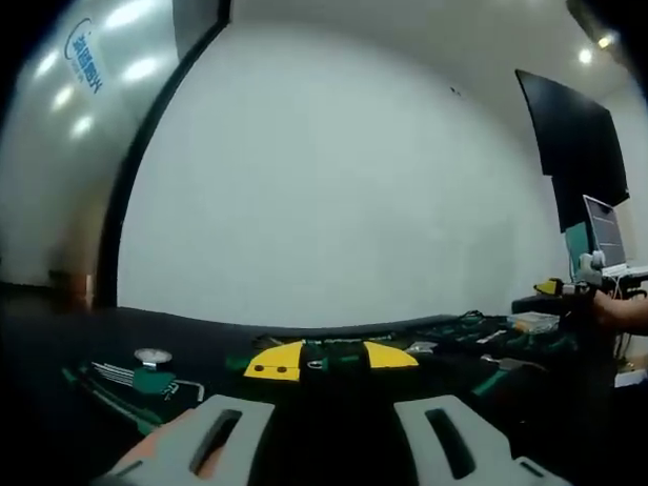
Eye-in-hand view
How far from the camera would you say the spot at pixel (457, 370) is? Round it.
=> Around 18cm
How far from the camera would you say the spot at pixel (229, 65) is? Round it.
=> Around 68cm
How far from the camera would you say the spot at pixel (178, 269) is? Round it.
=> Around 55cm
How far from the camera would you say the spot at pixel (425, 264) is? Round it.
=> Around 80cm
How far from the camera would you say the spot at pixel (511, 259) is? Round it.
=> Around 103cm
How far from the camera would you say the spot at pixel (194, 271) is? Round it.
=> Around 56cm
